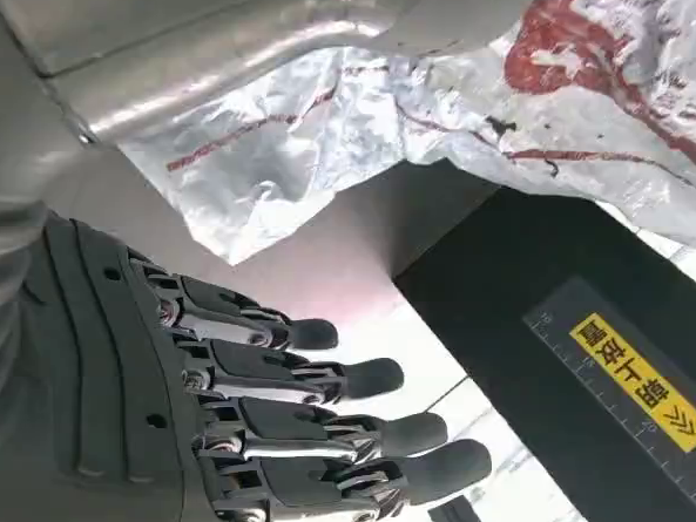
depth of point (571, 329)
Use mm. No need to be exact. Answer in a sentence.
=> Seen from the camera, point (571, 329) lies at a depth of 321 mm.
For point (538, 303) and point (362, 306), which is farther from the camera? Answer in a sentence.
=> Comparing point (362, 306) and point (538, 303), the more distant object is point (362, 306).
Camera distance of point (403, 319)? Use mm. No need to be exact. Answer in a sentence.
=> The distance between the camera and point (403, 319) comes out to 451 mm.
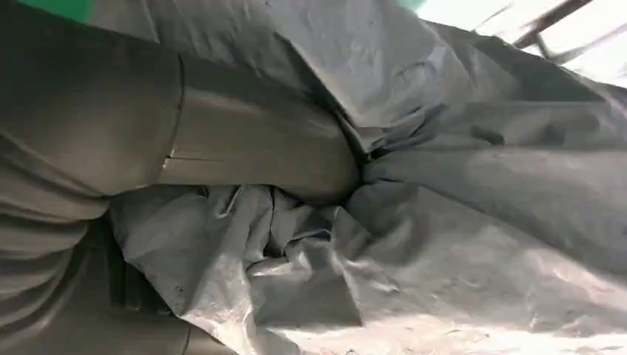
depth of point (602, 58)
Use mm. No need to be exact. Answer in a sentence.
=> Seen from the camera, point (602, 58) lies at a depth of 1712 mm.
